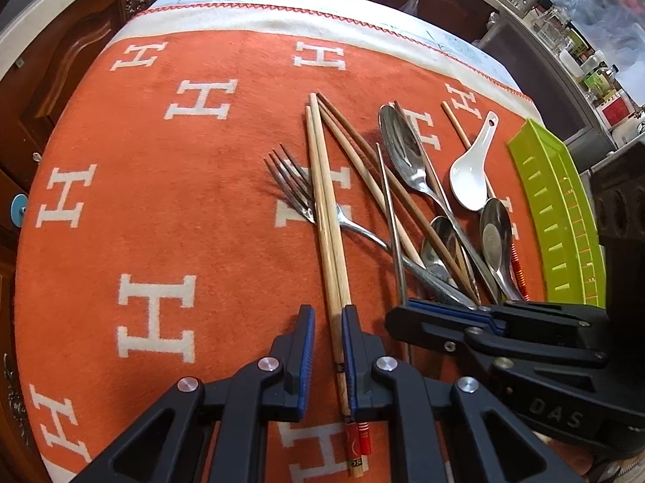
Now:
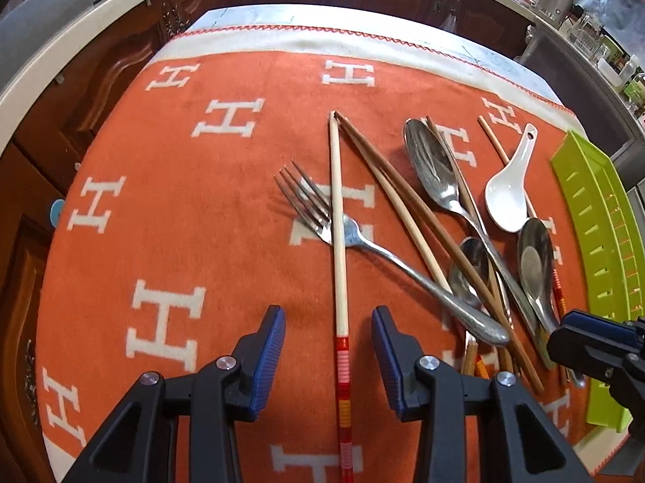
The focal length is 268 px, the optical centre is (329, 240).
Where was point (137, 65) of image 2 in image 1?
[95, 44]
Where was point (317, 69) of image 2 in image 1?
[288, 50]
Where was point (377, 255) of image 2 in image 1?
[357, 233]
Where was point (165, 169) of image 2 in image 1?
[139, 154]
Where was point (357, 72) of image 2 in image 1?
[328, 54]
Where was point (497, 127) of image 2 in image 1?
[459, 112]
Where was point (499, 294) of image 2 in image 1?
[465, 266]
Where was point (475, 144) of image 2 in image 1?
[439, 128]
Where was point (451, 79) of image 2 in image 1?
[416, 64]
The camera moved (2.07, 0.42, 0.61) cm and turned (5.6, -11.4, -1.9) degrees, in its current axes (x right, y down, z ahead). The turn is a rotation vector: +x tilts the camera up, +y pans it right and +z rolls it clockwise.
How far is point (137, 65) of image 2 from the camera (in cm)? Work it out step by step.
In image 1: (95, 44)
Lens distortion: too large to triangulate
Depth by eye ≈ 28.5 cm
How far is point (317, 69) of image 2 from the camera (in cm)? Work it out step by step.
In image 1: (288, 50)
Lens distortion: too large to triangulate
Depth by eye ≈ 20.9 cm
